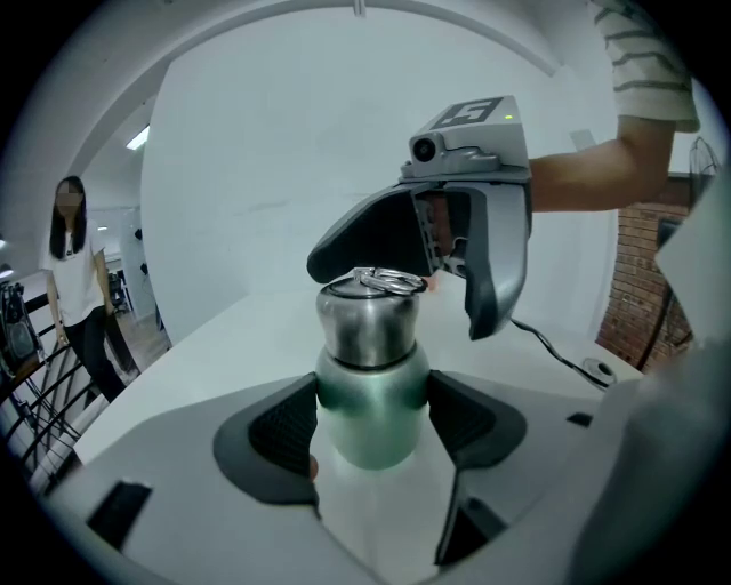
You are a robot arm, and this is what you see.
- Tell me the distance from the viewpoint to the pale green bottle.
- 85mm
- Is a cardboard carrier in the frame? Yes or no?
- no
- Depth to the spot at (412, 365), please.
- 92mm
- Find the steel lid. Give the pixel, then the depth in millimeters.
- (368, 317), 78mm
